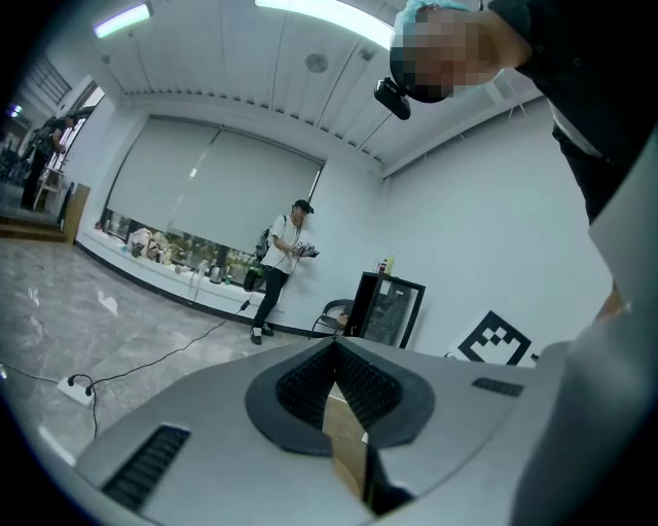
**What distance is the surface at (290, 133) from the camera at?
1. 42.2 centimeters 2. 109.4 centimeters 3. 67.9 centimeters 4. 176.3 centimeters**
4. 176.3 centimeters

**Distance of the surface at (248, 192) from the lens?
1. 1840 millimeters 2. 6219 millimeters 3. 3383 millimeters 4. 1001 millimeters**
1. 1840 millimeters

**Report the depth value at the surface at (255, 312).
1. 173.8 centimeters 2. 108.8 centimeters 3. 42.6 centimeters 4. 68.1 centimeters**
1. 173.8 centimeters

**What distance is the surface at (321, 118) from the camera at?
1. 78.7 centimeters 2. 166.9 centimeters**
2. 166.9 centimeters

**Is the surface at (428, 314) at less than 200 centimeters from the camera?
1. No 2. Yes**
2. Yes

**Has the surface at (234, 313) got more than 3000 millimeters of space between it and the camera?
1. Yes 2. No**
2. No

